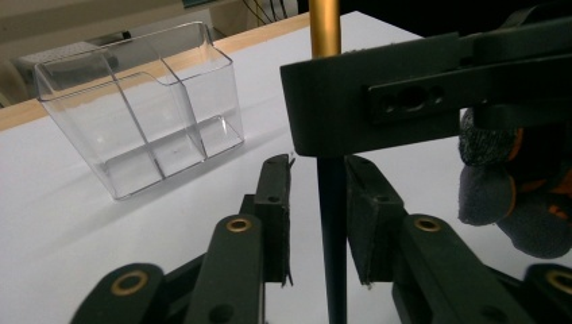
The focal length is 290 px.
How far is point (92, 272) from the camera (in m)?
0.203
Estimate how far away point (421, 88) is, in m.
0.062
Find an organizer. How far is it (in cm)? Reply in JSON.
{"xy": [138, 97], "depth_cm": 20.2}
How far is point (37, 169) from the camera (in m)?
0.273
